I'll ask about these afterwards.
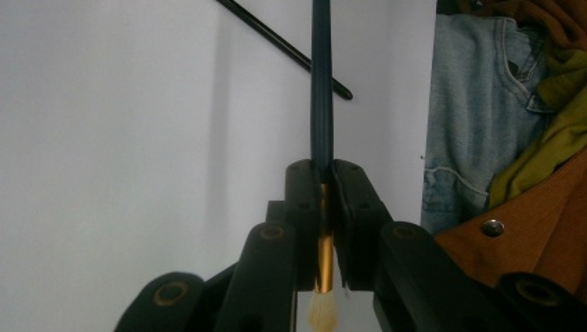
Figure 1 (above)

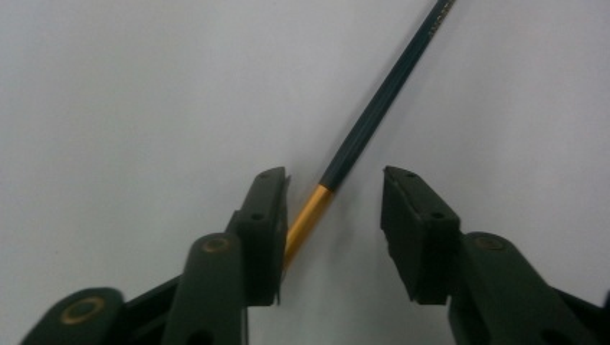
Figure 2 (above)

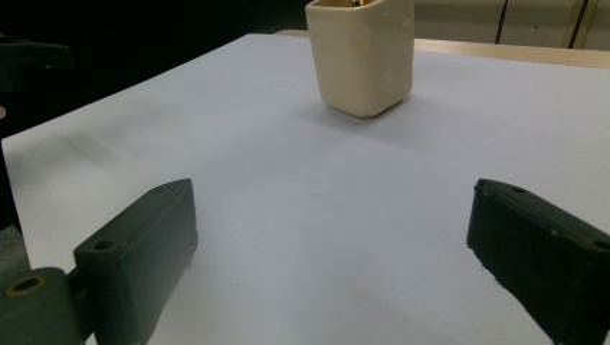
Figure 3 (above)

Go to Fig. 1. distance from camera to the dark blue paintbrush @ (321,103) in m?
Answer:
0.097
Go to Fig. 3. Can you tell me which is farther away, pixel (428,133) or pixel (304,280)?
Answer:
pixel (428,133)
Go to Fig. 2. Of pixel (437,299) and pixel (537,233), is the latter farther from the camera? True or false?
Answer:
true
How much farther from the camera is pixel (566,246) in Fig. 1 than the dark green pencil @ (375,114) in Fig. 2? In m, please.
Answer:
0.102
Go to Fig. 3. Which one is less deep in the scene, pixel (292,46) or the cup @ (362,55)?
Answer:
cup @ (362,55)
